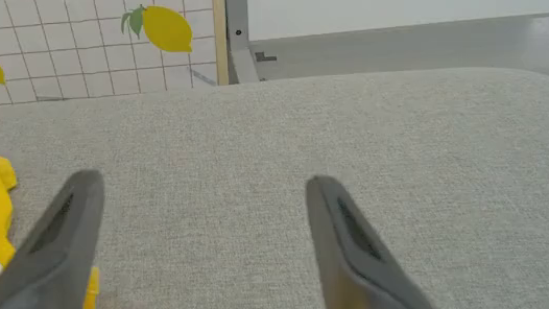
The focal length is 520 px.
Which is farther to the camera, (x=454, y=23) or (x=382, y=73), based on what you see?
(x=454, y=23)

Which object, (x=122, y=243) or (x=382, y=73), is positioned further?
(x=382, y=73)

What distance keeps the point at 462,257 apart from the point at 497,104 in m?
0.174

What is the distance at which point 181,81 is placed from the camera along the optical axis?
0.901 metres

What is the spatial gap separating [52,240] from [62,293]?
10mm

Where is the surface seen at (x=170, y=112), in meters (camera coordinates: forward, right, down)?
(0.377, -0.077, -0.032)

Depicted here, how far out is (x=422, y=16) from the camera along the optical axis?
110.6 cm

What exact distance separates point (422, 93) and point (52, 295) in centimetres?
37.8

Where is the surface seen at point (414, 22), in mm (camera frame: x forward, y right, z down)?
(1112, 285, -274)

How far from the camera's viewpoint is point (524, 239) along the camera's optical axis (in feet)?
0.965

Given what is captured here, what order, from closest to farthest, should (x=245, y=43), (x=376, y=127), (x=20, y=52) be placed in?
(x=376, y=127)
(x=20, y=52)
(x=245, y=43)

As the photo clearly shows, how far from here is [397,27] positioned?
112.1 cm

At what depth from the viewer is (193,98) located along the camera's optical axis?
0.397 m

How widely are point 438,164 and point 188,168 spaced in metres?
0.156

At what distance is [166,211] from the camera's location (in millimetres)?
282

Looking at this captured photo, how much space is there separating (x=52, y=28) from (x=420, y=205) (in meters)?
0.715

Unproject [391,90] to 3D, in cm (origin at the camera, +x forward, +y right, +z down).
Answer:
(42.0, 9.0, -5.1)

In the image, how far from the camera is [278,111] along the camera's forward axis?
1.254 ft

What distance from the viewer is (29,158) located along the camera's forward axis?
1.051ft

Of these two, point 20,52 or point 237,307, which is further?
point 20,52

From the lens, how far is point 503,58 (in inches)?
44.79

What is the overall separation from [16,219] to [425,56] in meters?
0.980

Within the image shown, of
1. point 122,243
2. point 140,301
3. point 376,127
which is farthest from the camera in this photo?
point 376,127
